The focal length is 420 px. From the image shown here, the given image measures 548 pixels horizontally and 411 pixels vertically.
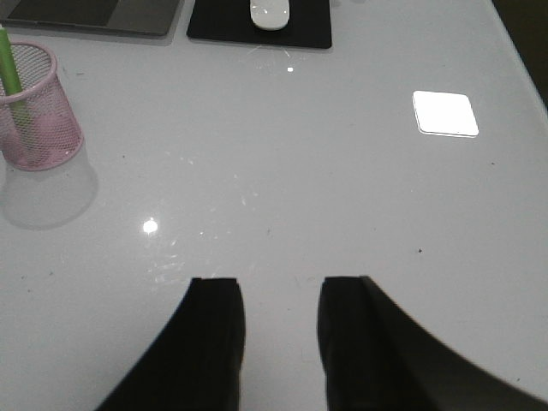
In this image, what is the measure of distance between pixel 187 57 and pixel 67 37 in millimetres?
168

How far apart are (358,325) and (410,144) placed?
17.65 inches

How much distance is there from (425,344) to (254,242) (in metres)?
0.336

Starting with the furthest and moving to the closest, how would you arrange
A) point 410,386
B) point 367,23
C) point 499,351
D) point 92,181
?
point 367,23 → point 92,181 → point 499,351 → point 410,386

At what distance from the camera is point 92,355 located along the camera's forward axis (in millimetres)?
342

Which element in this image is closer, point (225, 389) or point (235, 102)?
point (225, 389)

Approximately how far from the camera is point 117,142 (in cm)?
47.8

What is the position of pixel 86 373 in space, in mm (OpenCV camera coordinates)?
(-145, 140, 334)

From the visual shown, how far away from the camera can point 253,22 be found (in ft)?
2.075

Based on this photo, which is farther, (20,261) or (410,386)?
(20,261)

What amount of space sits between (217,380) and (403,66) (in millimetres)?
596

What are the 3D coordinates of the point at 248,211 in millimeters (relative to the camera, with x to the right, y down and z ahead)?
(-23, 16, 434)

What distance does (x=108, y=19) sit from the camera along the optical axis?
599 millimetres

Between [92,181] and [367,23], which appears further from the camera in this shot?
[367,23]

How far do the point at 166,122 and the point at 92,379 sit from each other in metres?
0.286

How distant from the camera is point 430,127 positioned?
525mm

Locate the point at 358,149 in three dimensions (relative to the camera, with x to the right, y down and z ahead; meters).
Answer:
(0.102, -0.054, 0.496)

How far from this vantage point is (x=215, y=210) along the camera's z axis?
43.3 cm

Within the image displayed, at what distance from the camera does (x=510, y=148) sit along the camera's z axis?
512mm

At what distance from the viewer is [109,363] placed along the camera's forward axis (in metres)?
0.340

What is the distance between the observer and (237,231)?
0.419 meters

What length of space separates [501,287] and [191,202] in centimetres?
31.2

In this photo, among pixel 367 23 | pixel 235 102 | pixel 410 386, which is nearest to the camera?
pixel 410 386
